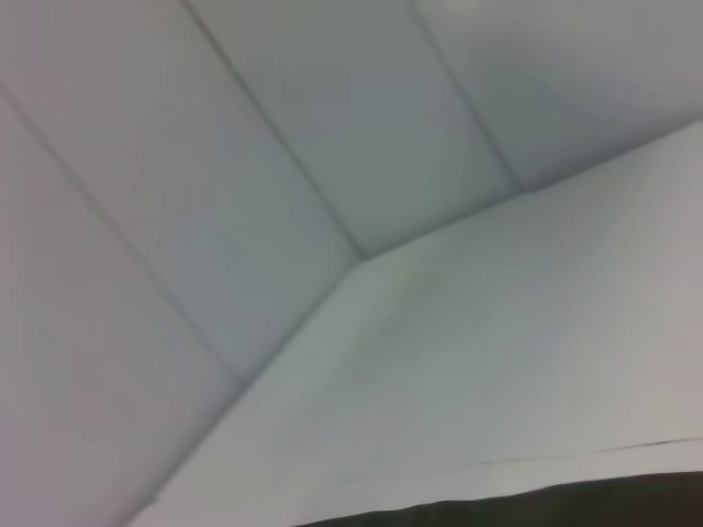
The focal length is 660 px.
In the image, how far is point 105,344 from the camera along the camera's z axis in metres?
0.972

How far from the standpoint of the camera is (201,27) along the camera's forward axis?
116.7 cm

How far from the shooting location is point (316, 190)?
131.8 centimetres

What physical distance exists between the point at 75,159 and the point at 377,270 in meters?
0.532

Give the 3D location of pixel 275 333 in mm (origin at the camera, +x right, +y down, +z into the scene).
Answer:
(-147, 118, 1189)

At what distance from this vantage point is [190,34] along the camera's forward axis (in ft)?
3.813

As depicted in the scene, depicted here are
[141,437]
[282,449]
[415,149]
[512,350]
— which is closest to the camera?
[512,350]

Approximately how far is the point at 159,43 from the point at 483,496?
93.9cm

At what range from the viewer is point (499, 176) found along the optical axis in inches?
42.33

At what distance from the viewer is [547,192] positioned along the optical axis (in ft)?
3.260

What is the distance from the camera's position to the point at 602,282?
2.148 ft

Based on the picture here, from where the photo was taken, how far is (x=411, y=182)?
1.178 m

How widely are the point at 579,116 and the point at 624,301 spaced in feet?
1.422

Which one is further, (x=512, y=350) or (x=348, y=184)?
(x=348, y=184)

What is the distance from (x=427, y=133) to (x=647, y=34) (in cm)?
35.8

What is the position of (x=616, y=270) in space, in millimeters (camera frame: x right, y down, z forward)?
(255, 3, 659)

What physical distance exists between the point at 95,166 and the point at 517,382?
2.405 feet

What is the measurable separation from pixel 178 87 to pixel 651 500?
39.01 inches

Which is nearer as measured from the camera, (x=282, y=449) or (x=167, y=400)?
(x=282, y=449)

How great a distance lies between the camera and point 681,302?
0.546 m

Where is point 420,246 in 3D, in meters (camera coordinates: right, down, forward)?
(0.111, -0.037, 1.176)

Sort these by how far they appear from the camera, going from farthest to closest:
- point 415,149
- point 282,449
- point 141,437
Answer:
point 415,149, point 141,437, point 282,449
